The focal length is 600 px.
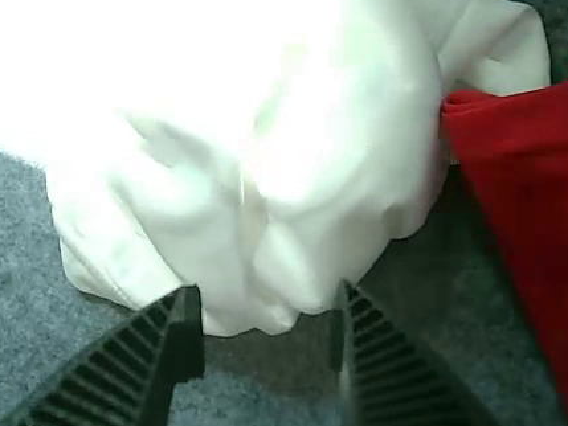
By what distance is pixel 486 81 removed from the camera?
216 mm

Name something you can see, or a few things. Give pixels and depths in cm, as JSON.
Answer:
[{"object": "white shirt", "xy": [238, 123], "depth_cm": 18.3}]

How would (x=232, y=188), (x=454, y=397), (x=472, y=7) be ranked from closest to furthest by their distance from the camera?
(x=454, y=397)
(x=232, y=188)
(x=472, y=7)

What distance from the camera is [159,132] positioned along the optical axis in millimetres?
187

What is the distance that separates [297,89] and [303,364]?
107 millimetres

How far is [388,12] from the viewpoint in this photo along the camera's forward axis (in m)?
0.189

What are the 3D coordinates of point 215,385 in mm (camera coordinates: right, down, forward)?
(-28, 70, 242)

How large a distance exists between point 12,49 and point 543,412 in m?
0.270

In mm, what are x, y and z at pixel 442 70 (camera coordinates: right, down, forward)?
(55, -50, 213)

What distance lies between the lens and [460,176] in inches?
8.98

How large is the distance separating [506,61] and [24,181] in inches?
8.20

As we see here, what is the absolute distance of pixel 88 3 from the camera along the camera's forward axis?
26.9 cm

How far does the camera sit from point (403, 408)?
0.307 feet

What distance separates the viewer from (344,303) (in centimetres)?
12.4

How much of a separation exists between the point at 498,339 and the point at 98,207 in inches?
6.26

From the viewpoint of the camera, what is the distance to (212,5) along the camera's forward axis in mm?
204

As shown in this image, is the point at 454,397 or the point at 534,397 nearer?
the point at 454,397

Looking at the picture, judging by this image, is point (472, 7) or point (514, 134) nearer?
point (514, 134)
